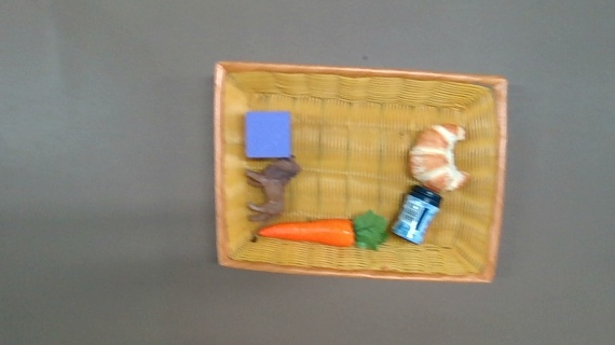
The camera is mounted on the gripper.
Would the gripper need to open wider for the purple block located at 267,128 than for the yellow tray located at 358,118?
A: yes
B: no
B

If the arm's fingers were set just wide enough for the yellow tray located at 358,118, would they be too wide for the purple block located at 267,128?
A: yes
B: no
A

